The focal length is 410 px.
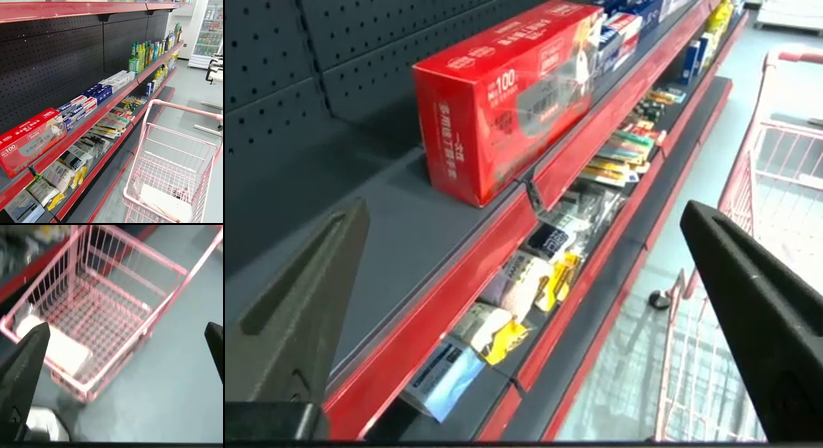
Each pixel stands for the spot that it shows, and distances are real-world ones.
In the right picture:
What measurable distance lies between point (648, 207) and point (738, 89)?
144.6 centimetres

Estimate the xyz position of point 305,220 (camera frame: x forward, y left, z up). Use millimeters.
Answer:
(391, 214, 3)

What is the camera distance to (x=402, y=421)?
63.3 centimetres

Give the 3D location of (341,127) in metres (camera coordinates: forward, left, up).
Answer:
(0.532, 0.241, 0.127)

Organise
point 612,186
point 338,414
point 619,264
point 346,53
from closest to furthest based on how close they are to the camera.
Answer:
point 338,414 < point 346,53 < point 612,186 < point 619,264

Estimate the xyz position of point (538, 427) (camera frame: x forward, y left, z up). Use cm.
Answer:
(101.0, -3.4, -50.3)

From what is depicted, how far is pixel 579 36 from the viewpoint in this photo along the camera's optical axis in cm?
42.7

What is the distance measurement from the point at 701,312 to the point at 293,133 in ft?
4.27

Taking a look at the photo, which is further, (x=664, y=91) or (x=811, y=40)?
(x=811, y=40)

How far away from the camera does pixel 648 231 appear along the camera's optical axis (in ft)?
4.98

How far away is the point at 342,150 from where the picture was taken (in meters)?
0.48

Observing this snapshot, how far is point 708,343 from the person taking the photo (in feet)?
4.39

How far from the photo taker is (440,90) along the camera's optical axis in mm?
330

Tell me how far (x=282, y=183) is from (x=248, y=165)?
7.5 cm

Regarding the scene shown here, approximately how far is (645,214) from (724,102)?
1.07 m

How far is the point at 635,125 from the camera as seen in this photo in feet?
4.29

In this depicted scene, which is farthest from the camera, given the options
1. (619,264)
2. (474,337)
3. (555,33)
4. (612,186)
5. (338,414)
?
(619,264)

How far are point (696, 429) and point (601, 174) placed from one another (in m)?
0.73

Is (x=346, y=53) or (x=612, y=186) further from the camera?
(x=612, y=186)

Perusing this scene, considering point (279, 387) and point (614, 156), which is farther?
point (614, 156)

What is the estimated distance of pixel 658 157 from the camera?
1223 mm

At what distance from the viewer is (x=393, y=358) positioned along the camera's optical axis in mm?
296

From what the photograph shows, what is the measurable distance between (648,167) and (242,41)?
965mm
